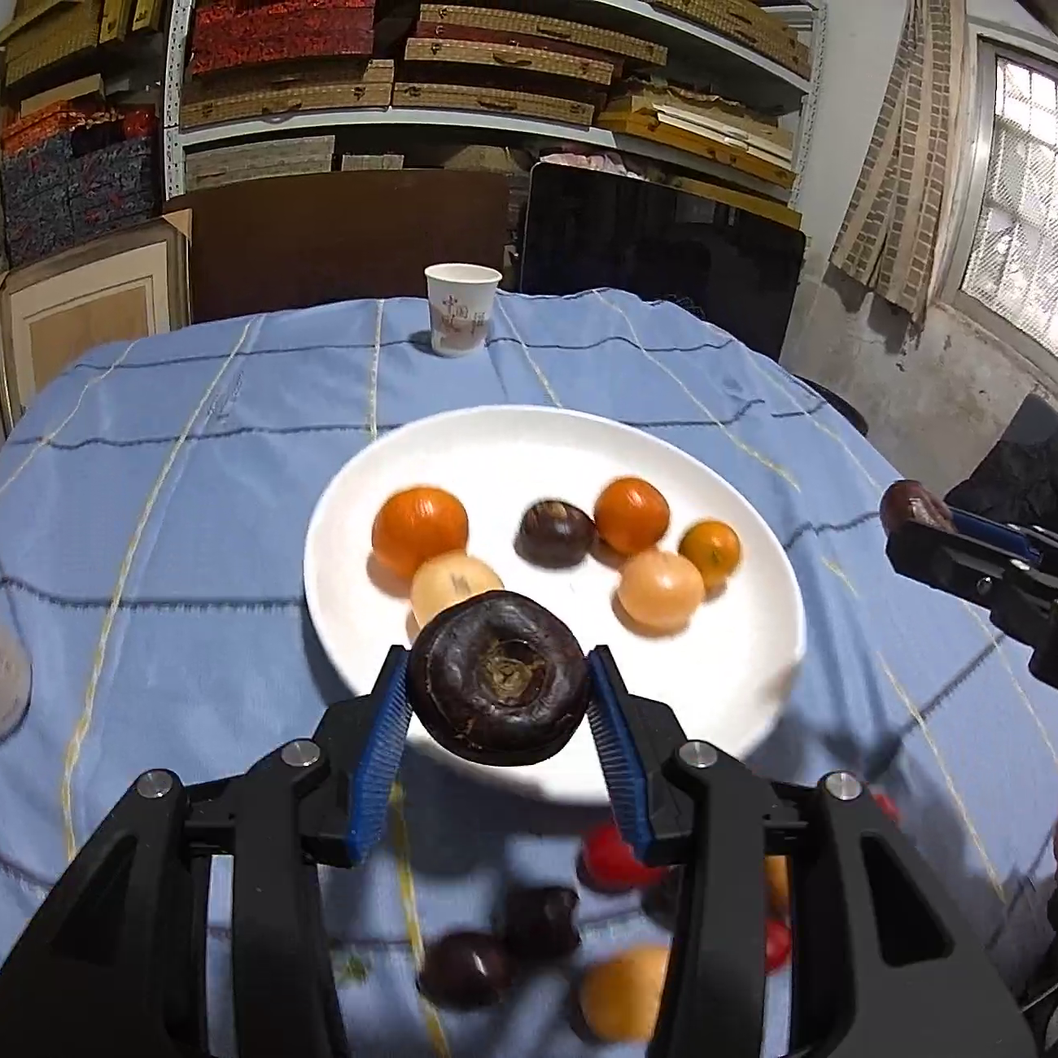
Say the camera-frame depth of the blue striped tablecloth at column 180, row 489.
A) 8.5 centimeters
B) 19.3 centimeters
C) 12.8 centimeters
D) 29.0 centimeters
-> D)
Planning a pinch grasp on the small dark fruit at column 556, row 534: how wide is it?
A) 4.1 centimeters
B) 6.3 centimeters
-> A)
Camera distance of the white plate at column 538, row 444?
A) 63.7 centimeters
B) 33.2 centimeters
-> B)
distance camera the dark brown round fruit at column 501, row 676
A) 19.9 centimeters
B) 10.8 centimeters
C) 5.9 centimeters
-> B)
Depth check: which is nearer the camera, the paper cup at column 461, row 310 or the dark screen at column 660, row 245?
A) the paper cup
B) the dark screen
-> A)
